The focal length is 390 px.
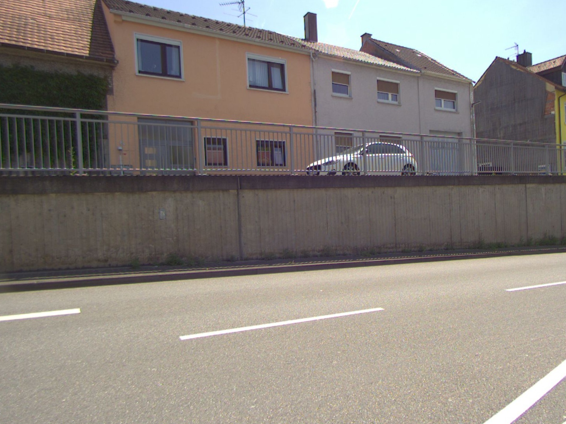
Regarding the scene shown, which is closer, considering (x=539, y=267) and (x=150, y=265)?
(x=150, y=265)

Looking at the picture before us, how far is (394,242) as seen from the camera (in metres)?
11.9

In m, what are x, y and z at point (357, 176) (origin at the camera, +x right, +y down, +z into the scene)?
(2.17, -0.99, 11.06)

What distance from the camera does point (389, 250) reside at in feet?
38.1

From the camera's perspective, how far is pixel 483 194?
13680 millimetres

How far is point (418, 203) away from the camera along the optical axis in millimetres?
12261

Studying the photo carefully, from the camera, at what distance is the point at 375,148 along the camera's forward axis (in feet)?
37.7

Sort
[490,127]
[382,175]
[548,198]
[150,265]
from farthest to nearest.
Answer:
[490,127] > [548,198] > [382,175] > [150,265]

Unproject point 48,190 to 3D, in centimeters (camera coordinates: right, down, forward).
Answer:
(-448, -41, 776)

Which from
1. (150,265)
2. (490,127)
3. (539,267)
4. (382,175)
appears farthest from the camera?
(490,127)

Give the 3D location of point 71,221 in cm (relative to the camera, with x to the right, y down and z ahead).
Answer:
(-421, 19, 805)

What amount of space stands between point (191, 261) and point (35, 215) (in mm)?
3071

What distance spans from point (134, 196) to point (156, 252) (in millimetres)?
1253

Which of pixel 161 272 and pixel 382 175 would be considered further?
pixel 382 175

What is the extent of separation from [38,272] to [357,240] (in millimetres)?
7664

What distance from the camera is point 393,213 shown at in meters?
11.8

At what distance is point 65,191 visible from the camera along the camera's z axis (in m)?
7.94

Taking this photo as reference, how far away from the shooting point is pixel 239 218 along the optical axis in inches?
379

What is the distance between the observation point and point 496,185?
1413cm

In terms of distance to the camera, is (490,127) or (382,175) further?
(490,127)

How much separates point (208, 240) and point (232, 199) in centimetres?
111

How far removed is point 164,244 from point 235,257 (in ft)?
5.49

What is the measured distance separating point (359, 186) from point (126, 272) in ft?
21.6
